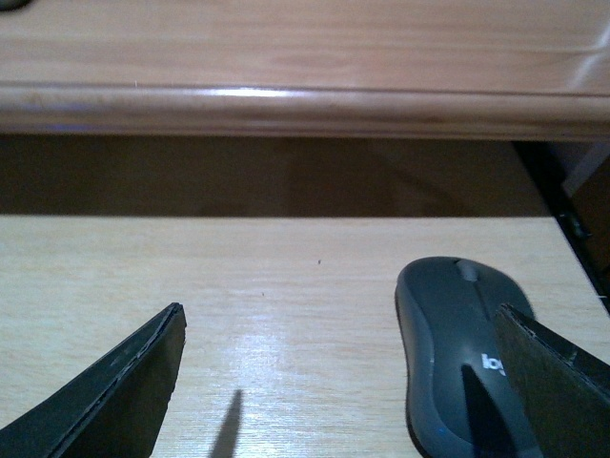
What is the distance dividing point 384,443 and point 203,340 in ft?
0.301

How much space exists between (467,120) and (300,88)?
8.0 cm

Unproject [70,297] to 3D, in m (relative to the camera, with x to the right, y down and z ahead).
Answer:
(-0.119, 0.032, 0.191)

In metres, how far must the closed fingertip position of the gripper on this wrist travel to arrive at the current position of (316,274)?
0.106

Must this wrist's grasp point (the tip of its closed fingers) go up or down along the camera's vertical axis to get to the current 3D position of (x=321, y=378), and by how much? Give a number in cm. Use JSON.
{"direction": "down", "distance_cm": 4.3}

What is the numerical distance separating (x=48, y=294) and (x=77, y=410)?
6.20 inches

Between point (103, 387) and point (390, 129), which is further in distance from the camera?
point (390, 129)

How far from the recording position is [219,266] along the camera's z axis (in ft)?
0.677

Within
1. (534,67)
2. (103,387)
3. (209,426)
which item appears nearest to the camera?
(103,387)

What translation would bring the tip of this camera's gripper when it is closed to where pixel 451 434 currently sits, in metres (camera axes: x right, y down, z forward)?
(0.043, 0.048, 0.032)

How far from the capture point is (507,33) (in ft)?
0.742

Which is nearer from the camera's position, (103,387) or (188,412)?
(103,387)

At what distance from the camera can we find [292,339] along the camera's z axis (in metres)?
0.182

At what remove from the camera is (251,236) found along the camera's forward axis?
8.65 inches

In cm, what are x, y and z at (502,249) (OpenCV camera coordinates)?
(11.4, 0.9, 21.8)

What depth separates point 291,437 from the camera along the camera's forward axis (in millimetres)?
154

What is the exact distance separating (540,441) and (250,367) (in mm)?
118

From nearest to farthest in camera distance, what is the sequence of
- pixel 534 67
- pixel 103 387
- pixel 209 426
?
1. pixel 103 387
2. pixel 209 426
3. pixel 534 67

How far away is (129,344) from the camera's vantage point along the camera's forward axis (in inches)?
3.19

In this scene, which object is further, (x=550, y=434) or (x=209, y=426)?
(x=209, y=426)

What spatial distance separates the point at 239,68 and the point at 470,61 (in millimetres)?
123

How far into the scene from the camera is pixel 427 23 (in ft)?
0.753

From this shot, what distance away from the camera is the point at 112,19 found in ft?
0.701

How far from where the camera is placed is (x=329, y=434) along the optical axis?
6.14 inches

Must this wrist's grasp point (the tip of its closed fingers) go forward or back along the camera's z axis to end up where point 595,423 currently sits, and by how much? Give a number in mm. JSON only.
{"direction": "back", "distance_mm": 30}

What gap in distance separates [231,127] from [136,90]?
0.149ft

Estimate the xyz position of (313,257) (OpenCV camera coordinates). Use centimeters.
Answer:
(0.4, 1.3, 21.3)
